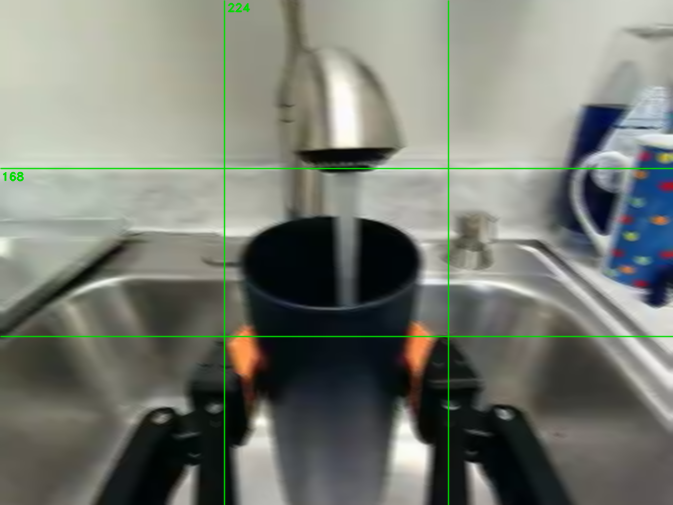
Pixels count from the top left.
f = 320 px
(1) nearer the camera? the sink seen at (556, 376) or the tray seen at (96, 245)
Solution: sink
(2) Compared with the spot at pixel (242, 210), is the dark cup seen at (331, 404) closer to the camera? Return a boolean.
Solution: true
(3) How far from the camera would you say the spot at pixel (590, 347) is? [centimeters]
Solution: 27.6
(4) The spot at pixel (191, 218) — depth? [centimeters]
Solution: 46.2
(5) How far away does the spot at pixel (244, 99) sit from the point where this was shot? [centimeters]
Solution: 41.6
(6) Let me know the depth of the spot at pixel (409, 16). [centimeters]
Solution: 37.3
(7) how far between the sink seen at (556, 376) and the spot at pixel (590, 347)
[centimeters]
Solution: 5.0
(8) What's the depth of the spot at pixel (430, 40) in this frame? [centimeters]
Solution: 38.4
